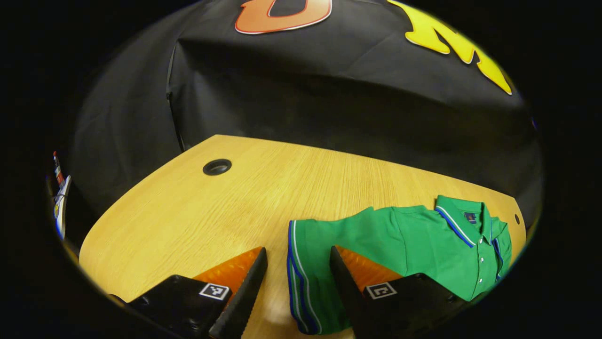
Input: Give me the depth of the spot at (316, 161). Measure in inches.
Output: 11.9 in.
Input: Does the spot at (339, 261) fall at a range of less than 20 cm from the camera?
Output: Yes.
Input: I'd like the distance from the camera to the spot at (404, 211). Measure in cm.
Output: 18.4 cm.
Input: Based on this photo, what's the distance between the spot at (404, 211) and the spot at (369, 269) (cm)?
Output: 14.5 cm.
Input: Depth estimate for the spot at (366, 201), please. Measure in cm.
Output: 21.4 cm.
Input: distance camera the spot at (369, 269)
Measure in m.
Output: 0.085 m.
